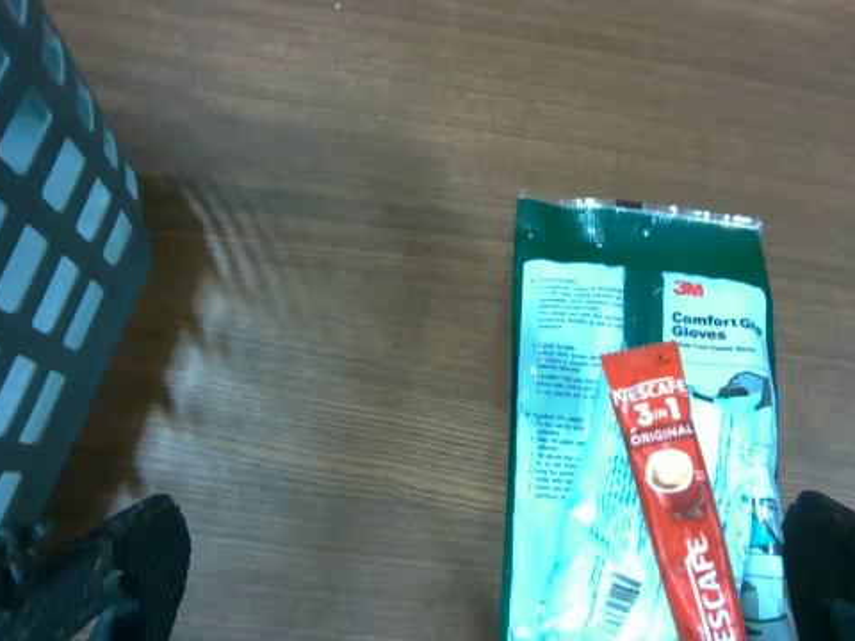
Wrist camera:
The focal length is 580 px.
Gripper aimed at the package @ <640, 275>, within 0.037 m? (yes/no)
no
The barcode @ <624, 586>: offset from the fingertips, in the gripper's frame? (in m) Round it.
0.05 m to the right, 0.12 m down and 0.08 m forward
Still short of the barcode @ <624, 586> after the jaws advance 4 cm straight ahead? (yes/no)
yes
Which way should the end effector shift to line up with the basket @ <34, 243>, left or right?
left
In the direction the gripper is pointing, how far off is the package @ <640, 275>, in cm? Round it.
20 cm
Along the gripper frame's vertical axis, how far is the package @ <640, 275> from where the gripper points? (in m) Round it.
0.04 m down
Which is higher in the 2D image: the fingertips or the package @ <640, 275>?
the package @ <640, 275>
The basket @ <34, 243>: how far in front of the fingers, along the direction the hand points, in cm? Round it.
10 cm
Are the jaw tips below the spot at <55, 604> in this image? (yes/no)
no
